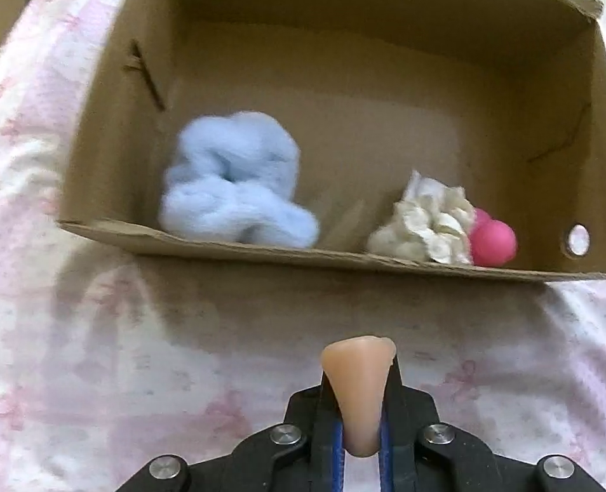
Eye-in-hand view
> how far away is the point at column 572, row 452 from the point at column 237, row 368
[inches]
around 8.0 in
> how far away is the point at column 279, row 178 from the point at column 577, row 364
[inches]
around 8.3 in
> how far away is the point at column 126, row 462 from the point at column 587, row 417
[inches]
around 10.4 in
